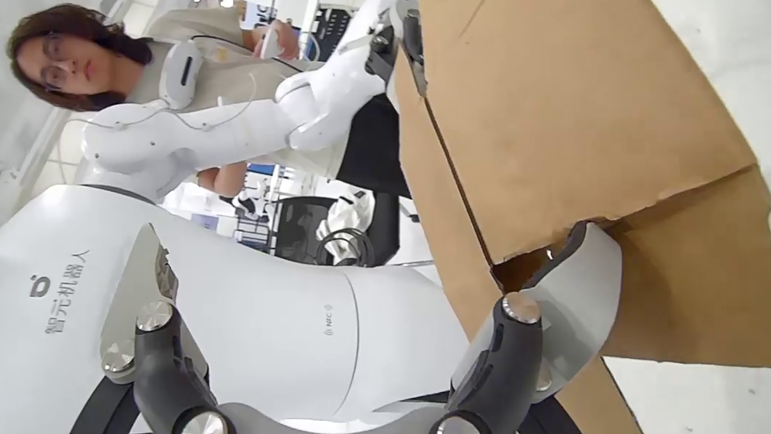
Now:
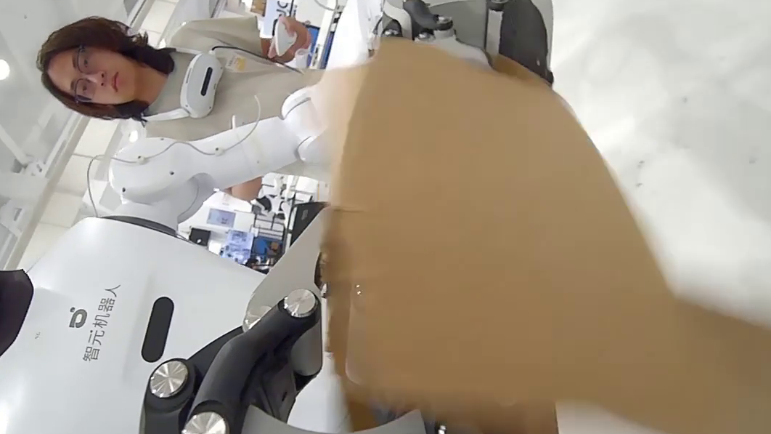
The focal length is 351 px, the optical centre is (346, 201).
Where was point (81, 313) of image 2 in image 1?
[44, 281]
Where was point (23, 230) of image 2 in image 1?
out of view
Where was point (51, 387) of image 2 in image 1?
[9, 365]
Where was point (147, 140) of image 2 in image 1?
[127, 106]
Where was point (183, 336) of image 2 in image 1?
hidden
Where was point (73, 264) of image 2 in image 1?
[37, 231]
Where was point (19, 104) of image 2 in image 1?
out of view
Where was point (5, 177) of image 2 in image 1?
out of view
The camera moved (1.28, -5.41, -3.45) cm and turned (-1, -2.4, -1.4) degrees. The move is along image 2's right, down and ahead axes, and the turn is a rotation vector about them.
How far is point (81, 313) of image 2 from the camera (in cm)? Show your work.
Match in image 1: (44, 281)
Lens distortion: small
Without the rotation = (44, 281) rotated by (1, 2.4, 1.4) degrees = (68, 265)
Disparity in y = 265 - 313 = -48 px
Pixels from centre = 265 - 201 = 64 px
Depth = (focal length × move down - pixels from centre × move ahead) / disparity = (351 × (-5.41) - 64 × (-3.45)) / (-48) = (-1898.91 - (-220.8)) / (-48) = -1678.11 / (-48) = 35.0 cm
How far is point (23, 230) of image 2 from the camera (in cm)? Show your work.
Match in image 1: out of view, so can't triangulate
Depth by eye ≈ 375.2 cm
